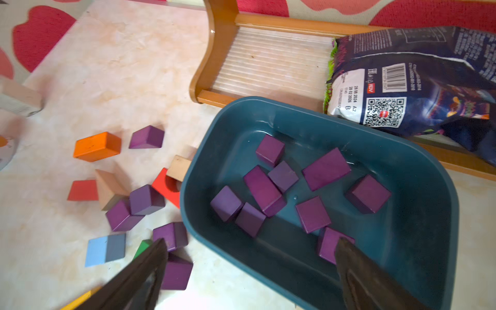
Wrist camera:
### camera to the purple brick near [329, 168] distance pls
0.207 meters

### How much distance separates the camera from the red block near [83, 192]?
0.273 meters

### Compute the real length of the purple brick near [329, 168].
0.051 meters

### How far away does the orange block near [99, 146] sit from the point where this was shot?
0.279 meters

